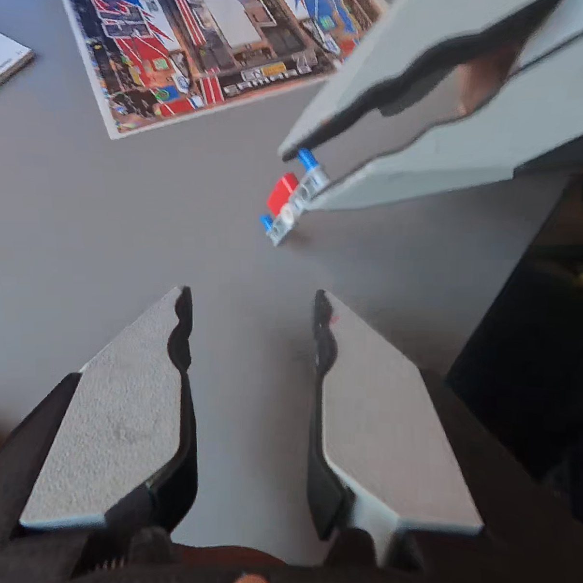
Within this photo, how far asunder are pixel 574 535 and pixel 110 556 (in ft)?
0.63

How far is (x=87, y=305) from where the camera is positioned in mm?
172

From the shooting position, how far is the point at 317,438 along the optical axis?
2.95 inches

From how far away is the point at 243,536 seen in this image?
13.8 centimetres

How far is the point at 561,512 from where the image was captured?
0.603 ft

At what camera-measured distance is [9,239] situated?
183 mm

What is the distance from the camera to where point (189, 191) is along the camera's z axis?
0.679 ft

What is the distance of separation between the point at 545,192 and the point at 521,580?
0.22 m

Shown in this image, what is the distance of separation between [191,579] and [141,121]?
235 millimetres

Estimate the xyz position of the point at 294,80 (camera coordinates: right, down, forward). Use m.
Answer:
(-0.002, -0.125, 0.250)

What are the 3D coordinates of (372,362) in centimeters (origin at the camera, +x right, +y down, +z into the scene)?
(1.9, 1.8, 9.7)

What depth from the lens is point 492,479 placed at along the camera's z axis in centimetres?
7.0

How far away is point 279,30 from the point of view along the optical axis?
0.886 ft

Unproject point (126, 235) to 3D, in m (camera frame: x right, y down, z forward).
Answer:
(-0.085, -0.027, 0.191)

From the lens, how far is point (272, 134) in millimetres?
230
